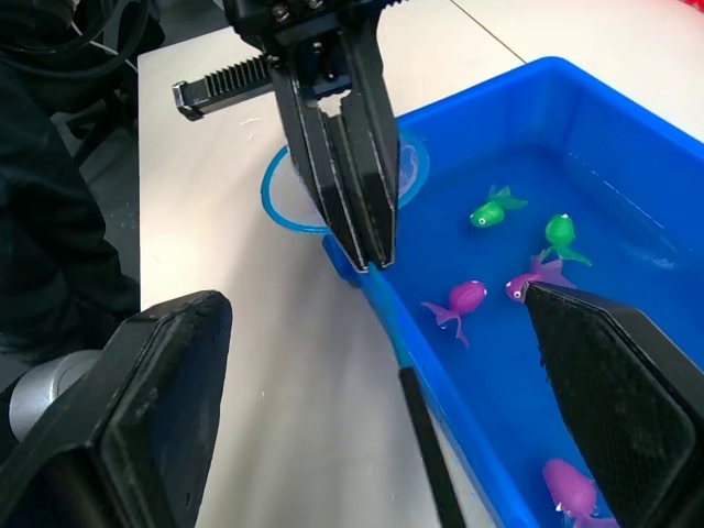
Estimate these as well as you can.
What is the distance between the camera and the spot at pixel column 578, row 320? 0.078 metres.
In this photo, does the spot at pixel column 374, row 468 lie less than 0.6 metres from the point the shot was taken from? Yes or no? Yes.
